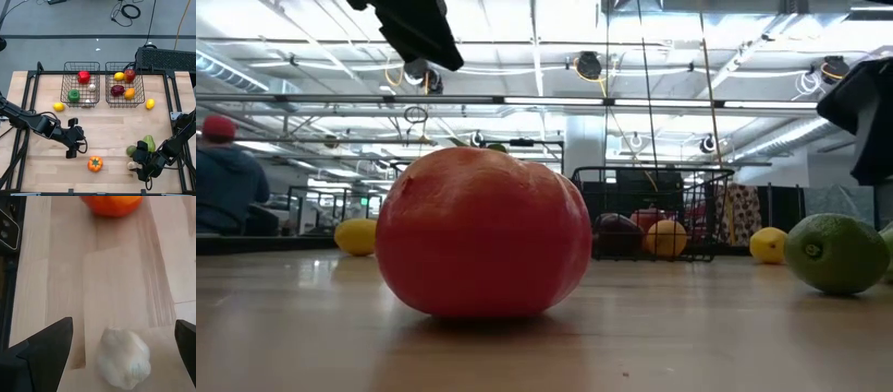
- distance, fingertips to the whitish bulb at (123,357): 1.6 inches
